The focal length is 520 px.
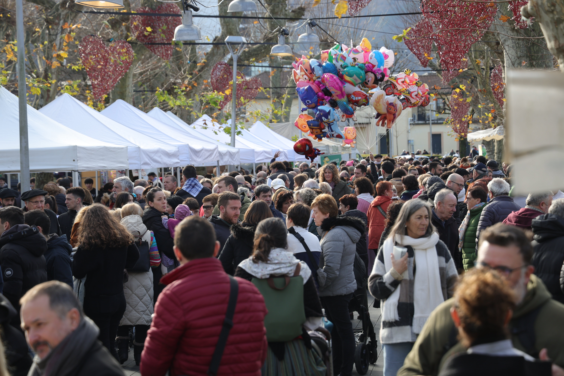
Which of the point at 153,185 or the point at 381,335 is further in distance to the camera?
the point at 153,185

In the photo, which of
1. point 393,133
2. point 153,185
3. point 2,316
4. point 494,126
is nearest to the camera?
point 2,316

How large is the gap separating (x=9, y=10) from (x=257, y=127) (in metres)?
11.8

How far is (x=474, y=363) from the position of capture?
70.9 inches

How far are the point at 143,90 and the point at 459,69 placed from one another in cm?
1972

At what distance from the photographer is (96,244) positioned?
473 cm

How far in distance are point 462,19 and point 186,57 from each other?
64.9 feet

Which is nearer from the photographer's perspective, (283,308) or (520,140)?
(520,140)

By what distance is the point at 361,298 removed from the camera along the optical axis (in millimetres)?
5676

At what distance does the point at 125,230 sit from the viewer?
193 inches

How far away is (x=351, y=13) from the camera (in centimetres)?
798

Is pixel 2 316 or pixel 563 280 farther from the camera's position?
pixel 563 280

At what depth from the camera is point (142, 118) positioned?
1460cm

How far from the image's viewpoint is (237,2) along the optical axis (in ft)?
37.4

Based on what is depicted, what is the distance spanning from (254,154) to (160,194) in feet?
43.6

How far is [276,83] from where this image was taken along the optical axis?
33625 mm

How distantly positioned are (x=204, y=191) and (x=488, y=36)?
7641 mm

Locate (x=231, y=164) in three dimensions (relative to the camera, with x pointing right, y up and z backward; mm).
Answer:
(-1607, 750, -16516)

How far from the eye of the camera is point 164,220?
6.02m

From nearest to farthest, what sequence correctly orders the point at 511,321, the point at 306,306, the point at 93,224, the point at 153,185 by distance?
the point at 511,321, the point at 306,306, the point at 93,224, the point at 153,185

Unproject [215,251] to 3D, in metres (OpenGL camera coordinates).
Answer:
(-0.36, -0.34, -2.79)

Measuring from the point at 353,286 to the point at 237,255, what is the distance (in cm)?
116

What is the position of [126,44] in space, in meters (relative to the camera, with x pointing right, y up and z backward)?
(-4.76, 4.41, -15.91)
